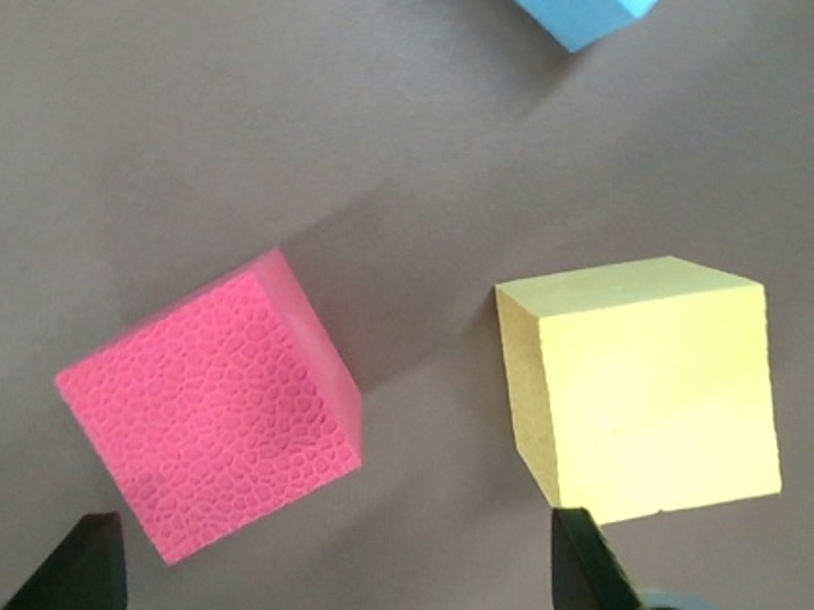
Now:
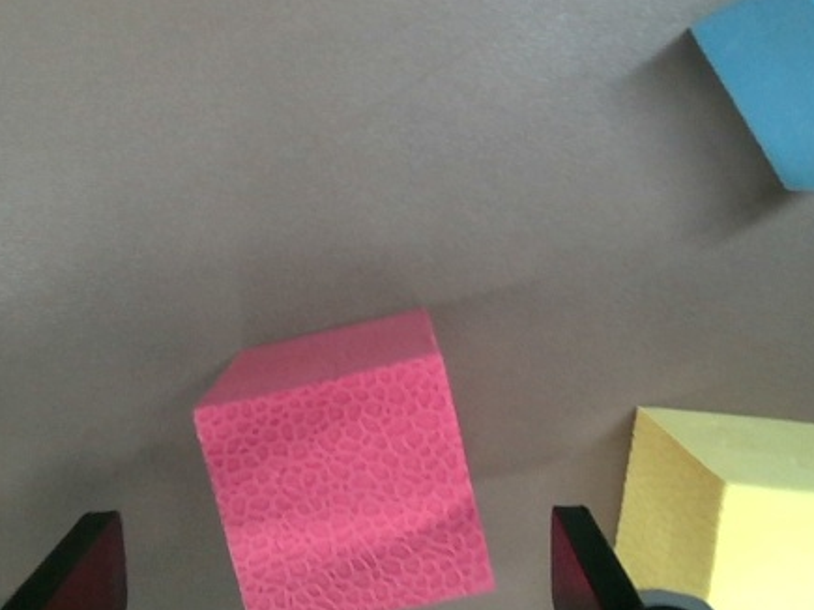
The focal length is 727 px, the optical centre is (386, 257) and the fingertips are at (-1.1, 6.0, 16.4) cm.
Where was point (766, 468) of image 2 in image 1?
[586, 300]
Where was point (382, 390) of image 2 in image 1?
[209, 315]
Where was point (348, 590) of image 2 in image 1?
[234, 498]
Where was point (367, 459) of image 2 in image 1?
[215, 379]
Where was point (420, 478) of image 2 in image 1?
[266, 384]
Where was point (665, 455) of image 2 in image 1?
[512, 317]
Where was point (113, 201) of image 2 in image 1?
out of view
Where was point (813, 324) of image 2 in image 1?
[631, 168]
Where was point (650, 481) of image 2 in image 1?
[513, 346]
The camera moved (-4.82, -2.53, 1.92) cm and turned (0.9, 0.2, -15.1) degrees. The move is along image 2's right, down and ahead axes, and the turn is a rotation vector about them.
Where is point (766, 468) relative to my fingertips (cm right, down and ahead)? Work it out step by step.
In image 1: (586, 300)
Lens distortion: small
Corrected for the turn = (586, 300) rotated by (-0.9, -0.2, 15.1) degrees = (564, 362)
Disparity in x = 564 - 766 = -202 px
Pixels from centre = 564 - 386 = 178 px
Depth = (focal length × move right - pixels from centre × move ahead) / disparity = (727 × (-4.82) - 178 × 1.92) / (-202) = (-3504.14 - 341.76) / (-202) = -3845.9 / (-202) = 19.0 cm
Right of the camera ≈ 10.1 cm
Down from the camera ≈ 5.6 cm
Offset = (right, down, depth) - fingertips = (10.1, 5.6, 19.0) - (-1.1, 6.0, 16.4) = (11.2, -0.4, 2.6) cm
Between the fingers? no
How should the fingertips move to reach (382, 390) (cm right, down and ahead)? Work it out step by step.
In image 1: (209, 315)
Lens distortion: small
Corrected for the turn = (209, 315) rotated by (-0.9, -0.2, 15.1) degrees = (196, 278)
Disparity in x = 196 - 382 = -186 px
Pixels from centre = 196 - 386 = -190 px
Depth = (focal length × move right - pixels from centre × move ahead) / disparity = (727 × (-4.82) - (-190) × 1.92) / (-186) = (-3504.14 - (-364.8)) / (-186) = -3139.34 / (-186) = 16.9 cm
Right of the camera = (x - centre x) × depth / focal length = (382 - 386) × 16.9 / 727 = -0.1 cm
Down from the camera = (y - centre y) × depth / focal length = (390 - 257) × 16.9 / 727 = 3.1 cm
Offset = (right, down, depth) - fingertips = (-0.1, 3.1, 16.9) - (-1.1, 6.0, 16.4) = (1.0, -2.9, 0.5) cm
Between the fingers? no
